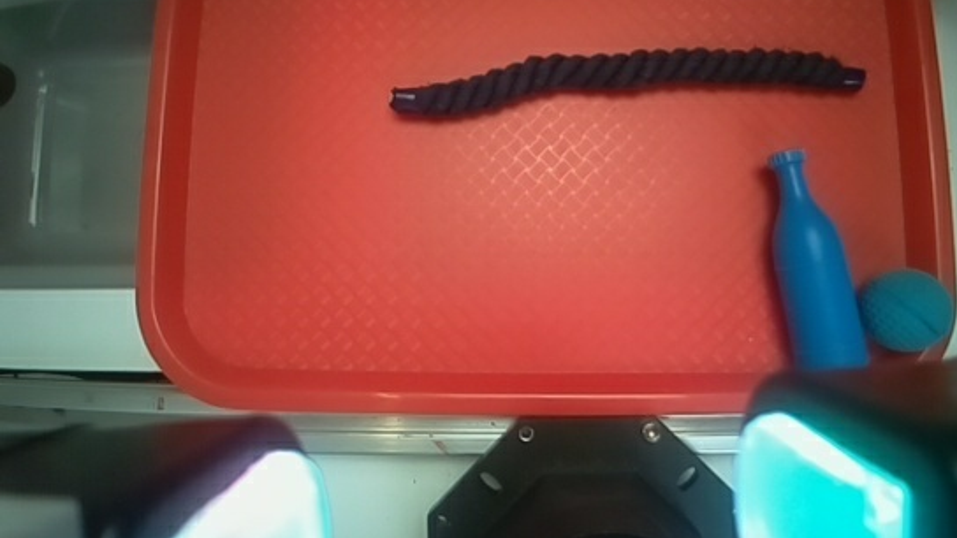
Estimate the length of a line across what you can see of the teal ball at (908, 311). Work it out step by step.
True size ≈ 4.4 cm
Edge pixels: (861, 311), (954, 311)
Size in the image = 954 − 861 = 93 px
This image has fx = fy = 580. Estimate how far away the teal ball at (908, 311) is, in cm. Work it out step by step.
Distance from the camera = focal length × true size ÷ size in the image = 580 × 4.4 ÷ 93 = 27.4 cm
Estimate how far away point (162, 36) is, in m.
0.293
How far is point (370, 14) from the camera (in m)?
0.305
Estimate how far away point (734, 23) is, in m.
0.305
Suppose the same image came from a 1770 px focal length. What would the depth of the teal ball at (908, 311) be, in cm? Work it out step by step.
Distance from the camera = focal length × true size ÷ size in the image = 1770 × 4.4 ÷ 93 = 83.7 cm
